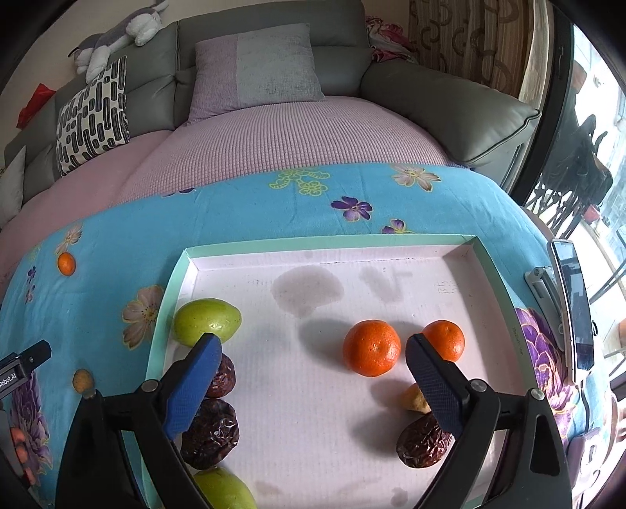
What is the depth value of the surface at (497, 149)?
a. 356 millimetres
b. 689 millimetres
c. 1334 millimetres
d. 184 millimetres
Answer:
a. 356 millimetres
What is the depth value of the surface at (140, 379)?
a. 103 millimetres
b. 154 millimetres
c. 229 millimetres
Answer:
b. 154 millimetres
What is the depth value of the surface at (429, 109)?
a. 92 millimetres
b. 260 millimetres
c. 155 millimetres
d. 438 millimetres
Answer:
d. 438 millimetres
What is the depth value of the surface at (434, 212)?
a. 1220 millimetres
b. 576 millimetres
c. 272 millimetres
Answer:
c. 272 millimetres
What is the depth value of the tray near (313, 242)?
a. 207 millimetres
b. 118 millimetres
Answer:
a. 207 millimetres
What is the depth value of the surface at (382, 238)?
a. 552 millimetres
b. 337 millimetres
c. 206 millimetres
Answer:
c. 206 millimetres
